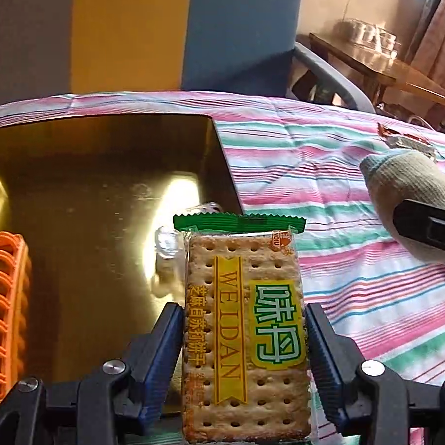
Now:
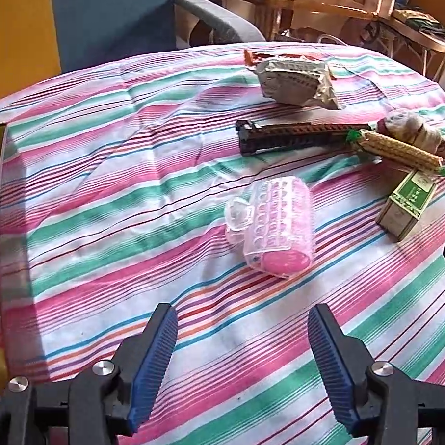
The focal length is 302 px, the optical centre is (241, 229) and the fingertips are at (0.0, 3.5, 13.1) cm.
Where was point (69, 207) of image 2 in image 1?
[255, 202]
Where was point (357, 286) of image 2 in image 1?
out of view
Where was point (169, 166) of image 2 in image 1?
[328, 196]
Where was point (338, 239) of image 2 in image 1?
[438, 274]
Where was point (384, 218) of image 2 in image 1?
out of view
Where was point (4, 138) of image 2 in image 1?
[208, 127]
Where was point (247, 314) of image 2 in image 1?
[386, 306]
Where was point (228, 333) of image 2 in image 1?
[375, 315]
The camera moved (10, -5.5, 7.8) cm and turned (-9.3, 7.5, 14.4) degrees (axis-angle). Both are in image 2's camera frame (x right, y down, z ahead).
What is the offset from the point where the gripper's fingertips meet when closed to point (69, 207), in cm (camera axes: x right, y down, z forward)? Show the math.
Same point in image 1: (255, 202)
Lens distortion: too large to triangulate
Depth ≈ 21.4 cm
Right of the camera ≈ -13.8 cm
Down from the camera ≈ -1.8 cm
Offset = (right, down, depth) - fingertips = (-13.8, -1.8, 21.4) - (0.0, 3.5, 13.1) = (-13.8, -5.3, 8.3) cm
Between the fingers? no
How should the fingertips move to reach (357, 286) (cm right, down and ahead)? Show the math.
Same point in image 1: out of view, so can't triangulate
Depth ≈ 20.0 cm
Right of the camera ≈ 8.2 cm
Down from the camera ≈ 4.0 cm
Offset = (right, down, depth) - fingertips = (8.2, 4.0, 20.0) - (0.0, 3.5, 13.1) = (8.2, 0.5, 6.9) cm
Between the fingers? no
